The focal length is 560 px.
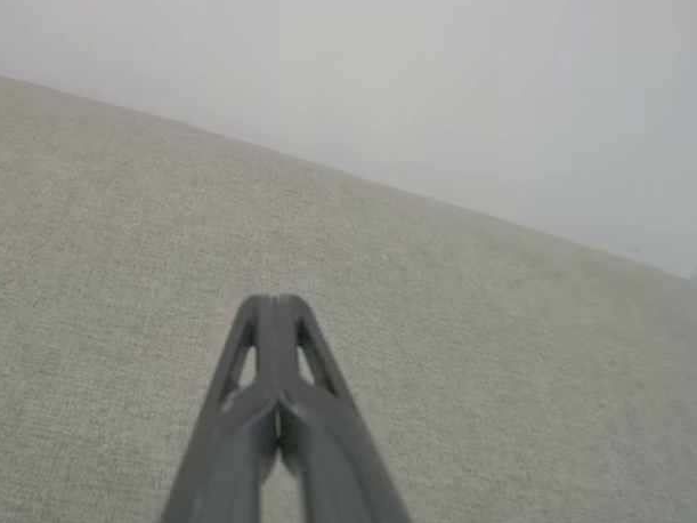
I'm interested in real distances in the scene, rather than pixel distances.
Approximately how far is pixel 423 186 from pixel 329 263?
39.6 centimetres

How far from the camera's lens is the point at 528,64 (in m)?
0.649

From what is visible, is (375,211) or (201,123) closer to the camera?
(375,211)

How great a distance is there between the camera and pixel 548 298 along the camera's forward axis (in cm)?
41.9

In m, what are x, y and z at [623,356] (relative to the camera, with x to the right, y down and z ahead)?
(0.175, 0.060, 0.391)

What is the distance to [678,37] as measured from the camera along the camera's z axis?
65.1 cm

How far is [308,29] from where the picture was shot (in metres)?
0.591

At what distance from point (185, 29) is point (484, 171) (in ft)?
1.303

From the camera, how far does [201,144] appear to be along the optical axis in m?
0.454

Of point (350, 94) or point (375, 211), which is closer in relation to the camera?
point (375, 211)

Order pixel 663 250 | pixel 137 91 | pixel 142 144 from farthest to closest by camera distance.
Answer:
pixel 663 250 → pixel 137 91 → pixel 142 144

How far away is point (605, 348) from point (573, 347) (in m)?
0.030

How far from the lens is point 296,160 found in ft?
1.580

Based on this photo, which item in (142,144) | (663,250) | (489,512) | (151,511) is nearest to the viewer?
(151,511)

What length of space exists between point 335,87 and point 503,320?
1.212ft

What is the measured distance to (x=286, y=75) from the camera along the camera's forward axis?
61.7 centimetres

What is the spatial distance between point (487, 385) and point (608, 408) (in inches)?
3.03

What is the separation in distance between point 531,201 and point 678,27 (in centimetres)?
24.8

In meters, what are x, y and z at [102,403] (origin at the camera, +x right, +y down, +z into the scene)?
(-0.099, 0.057, 0.220)

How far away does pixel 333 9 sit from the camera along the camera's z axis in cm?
58.3

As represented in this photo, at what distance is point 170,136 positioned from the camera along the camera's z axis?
1.463 feet

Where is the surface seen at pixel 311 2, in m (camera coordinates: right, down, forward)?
(-0.038, -0.273, 0.576)

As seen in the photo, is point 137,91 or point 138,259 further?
point 137,91
